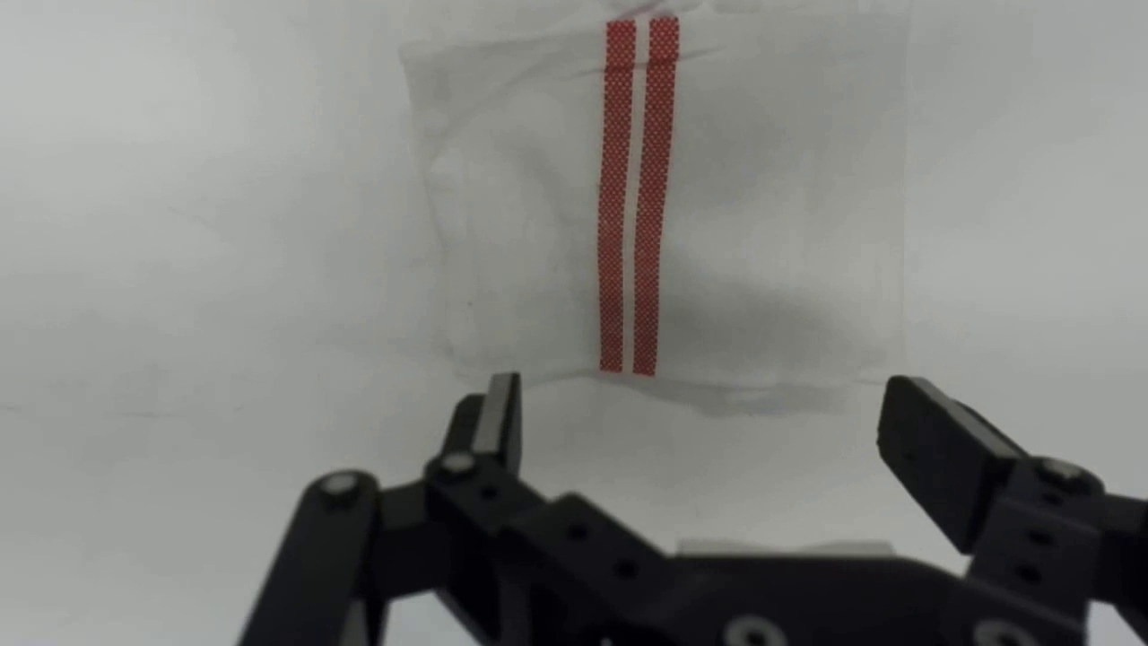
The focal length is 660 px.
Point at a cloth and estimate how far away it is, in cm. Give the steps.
Position in the image: (772, 196)
Edges: (429, 208), (903, 208)
Size in the image = 903 − 429 = 474 px
Physical size ≈ 20.2 cm
Distance from the camera = focal length × physical size ÷ size in the image = 660 × 20.2 ÷ 474 = 28.1 cm
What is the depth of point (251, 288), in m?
0.254
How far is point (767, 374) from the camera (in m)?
0.299
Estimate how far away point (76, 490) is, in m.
0.262
